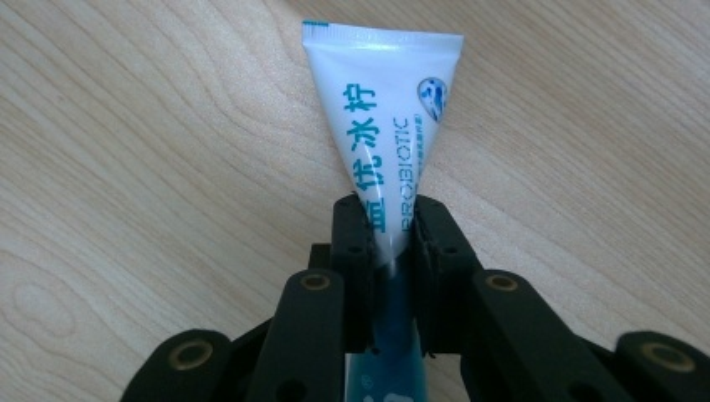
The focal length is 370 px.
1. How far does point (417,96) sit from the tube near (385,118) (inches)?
Approximately 0.4 in.
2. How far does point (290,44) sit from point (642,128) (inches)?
Approximately 4.8 in.
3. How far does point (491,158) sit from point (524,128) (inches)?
Approximately 0.6 in.
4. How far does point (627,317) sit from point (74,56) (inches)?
Approximately 8.2 in.
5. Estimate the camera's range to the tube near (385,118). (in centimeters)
The camera is 8.5 cm from the tube near (385,118).
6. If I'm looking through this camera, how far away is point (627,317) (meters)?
I'd say 0.119 m.
